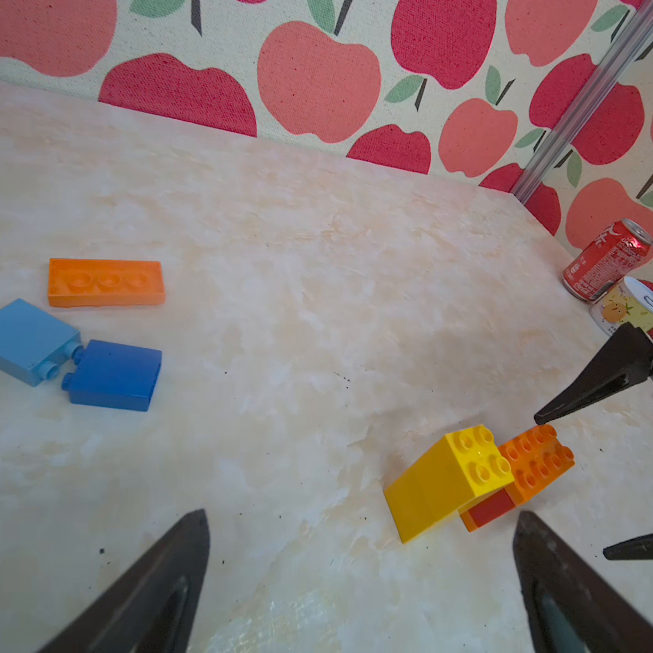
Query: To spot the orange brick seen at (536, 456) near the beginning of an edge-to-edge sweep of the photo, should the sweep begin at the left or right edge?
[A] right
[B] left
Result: [A] right
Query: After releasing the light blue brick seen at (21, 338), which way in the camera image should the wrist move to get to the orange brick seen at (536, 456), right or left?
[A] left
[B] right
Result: [B] right
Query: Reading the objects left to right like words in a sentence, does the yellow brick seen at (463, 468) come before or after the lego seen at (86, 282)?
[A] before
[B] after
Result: [B] after
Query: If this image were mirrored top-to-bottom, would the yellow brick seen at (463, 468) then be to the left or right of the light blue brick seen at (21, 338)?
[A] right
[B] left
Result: [A] right
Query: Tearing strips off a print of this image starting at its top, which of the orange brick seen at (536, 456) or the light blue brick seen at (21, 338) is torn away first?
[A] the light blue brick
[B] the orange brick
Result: [A] the light blue brick
